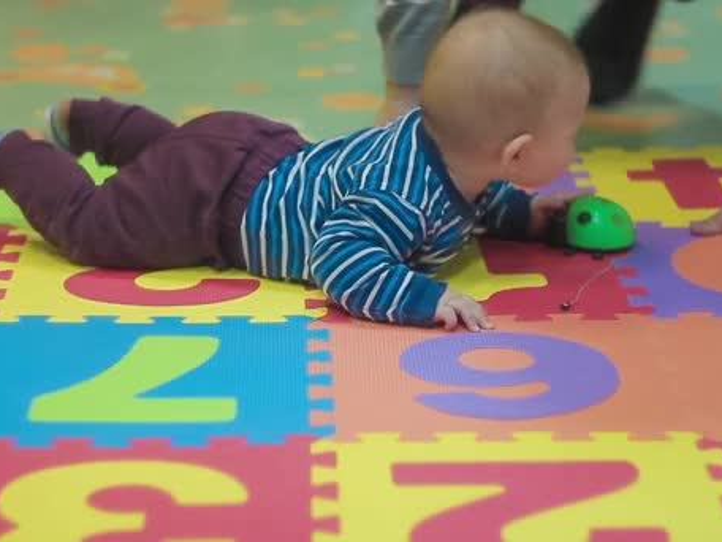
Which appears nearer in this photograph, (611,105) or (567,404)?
(567,404)

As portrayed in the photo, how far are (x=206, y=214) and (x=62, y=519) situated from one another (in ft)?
1.33

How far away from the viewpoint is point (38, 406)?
100 cm

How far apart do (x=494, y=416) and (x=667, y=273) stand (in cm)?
34

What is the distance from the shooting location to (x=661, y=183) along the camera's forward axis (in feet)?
4.85

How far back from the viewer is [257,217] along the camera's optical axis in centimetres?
120

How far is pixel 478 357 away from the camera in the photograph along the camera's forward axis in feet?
3.55

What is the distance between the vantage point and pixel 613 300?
119 centimetres

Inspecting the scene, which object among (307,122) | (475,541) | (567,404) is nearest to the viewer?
(475,541)

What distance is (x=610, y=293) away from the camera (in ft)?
3.95

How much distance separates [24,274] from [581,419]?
55 centimetres

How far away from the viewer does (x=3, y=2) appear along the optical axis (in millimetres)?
2121

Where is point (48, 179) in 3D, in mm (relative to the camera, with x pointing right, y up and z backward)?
(-306, 89, -1255)

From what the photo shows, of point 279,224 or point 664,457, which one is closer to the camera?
point 664,457

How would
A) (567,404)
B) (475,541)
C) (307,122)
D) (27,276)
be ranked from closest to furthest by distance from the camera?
(475,541) < (567,404) < (27,276) < (307,122)

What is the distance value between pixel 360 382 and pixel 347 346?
64 mm

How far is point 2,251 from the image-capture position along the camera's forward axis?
4.18 ft

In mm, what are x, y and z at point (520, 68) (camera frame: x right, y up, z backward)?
(137, 173, -1105)

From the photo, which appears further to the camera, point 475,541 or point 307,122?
point 307,122

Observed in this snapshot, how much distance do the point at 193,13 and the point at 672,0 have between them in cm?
77

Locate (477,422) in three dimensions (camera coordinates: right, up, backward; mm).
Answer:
(90, -116, -991)

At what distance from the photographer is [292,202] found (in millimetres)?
1195

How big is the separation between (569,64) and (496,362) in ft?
0.88
